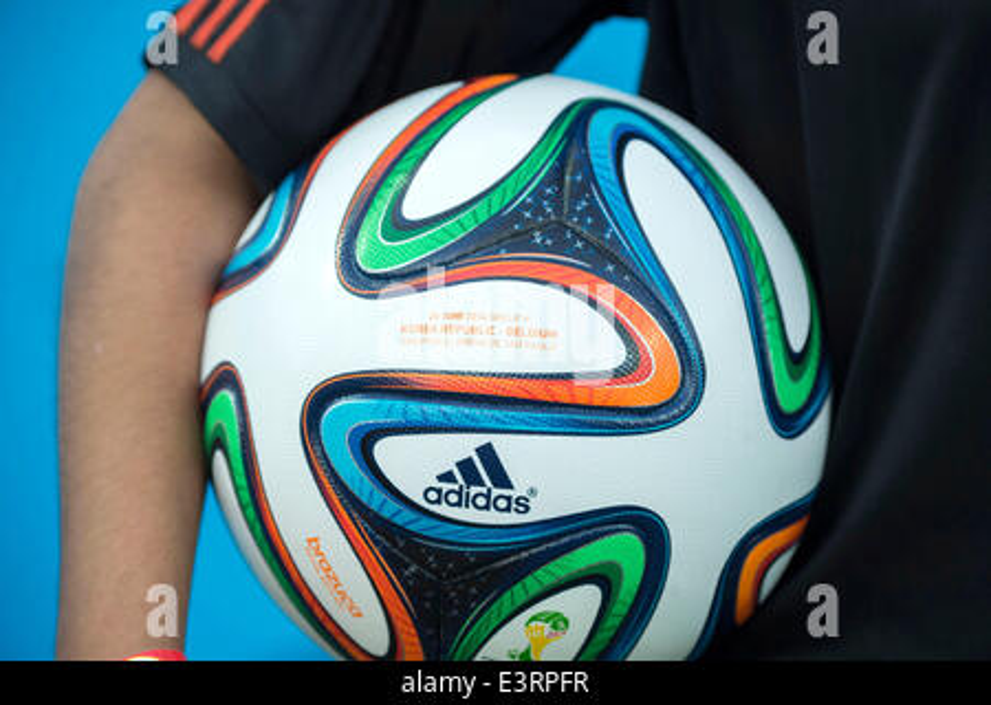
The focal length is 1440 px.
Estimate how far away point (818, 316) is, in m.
0.55
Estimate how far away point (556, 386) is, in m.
0.48
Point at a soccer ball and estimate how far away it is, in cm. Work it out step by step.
Pixel: (516, 384)
Edge pixels: (203, 388), (829, 380)
Size in pixels = √((829 − 203)² + (388 − 380)²) = 626 px
Actual size ≈ 21.8 cm
Distance from the camera = focal length × actual size / size in pixels = 1440 × 21.8 / 626 = 50.1 cm
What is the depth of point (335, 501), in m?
0.50
